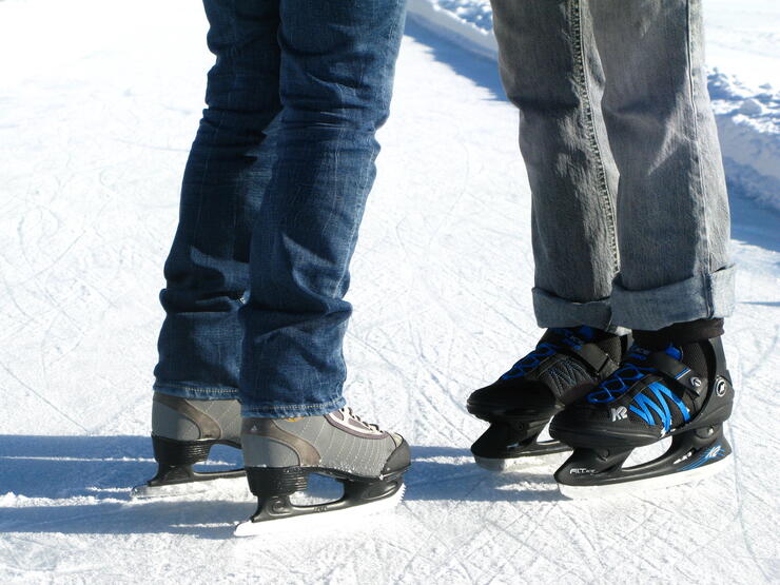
> Length of the straight line joining the spot at (292, 17) and the spot at (294, 216), in feet? Use a full sentence.
The vector from the spot at (292, 17) to the spot at (294, 216) has a length of 0.9 ft.
> Which one's nearer, the gray ice skate at (326, 456) or the spot at (6, 447)? Use a full sentence.
Between the gray ice skate at (326, 456) and the spot at (6, 447), the lens is nearest to the gray ice skate at (326, 456).
> Does the skate blade holder at (646, 483) sit beyond the 20 ft mark from the camera?
no
> camera to the rolled-up jean cuff at (675, 301) distance pls
I need it in feet. Use a full sentence.
The rolled-up jean cuff at (675, 301) appears at a camera distance of 7.8 ft.
> Estimate depth: the spot at (292, 17). I need it in feet. Use a full sentence.
The z-distance from the camera to the spot at (292, 17) is 7.0 ft.
